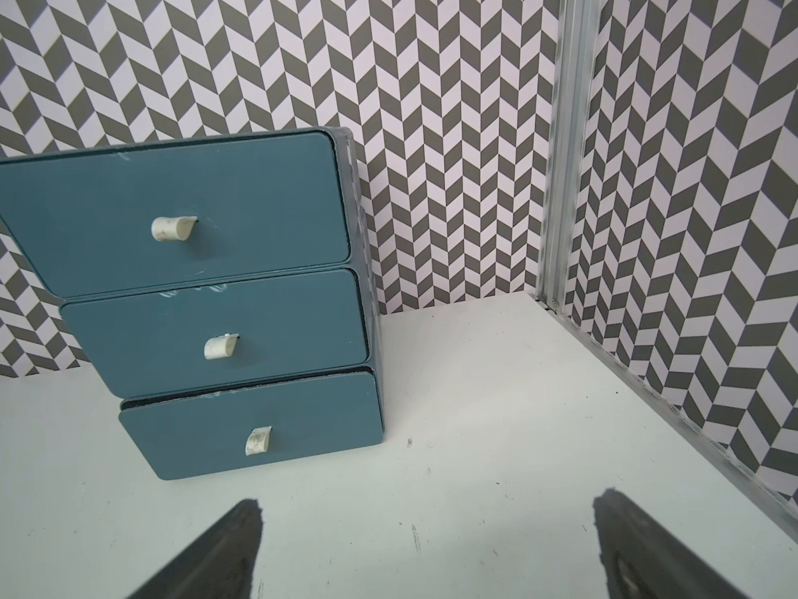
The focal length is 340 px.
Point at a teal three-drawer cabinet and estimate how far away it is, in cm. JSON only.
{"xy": [193, 219], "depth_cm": 18.3}
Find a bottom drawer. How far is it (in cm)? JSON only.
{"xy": [256, 432], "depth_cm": 25.5}
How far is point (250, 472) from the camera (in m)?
0.274
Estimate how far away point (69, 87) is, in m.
0.340
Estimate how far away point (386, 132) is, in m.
0.409
